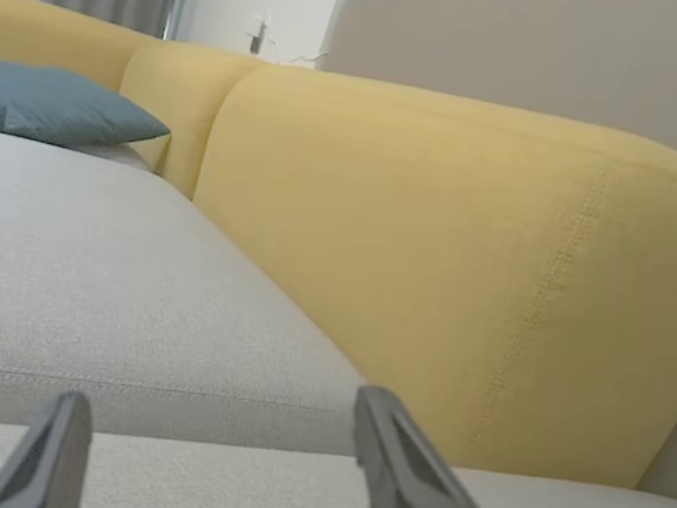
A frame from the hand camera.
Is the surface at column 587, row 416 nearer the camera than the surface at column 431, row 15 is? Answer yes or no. yes
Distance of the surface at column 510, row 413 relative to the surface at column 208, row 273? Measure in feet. 1.3
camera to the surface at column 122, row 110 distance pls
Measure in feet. 5.6
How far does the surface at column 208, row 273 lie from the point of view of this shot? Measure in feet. 2.9
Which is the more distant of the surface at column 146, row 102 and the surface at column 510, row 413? surface at column 146, row 102
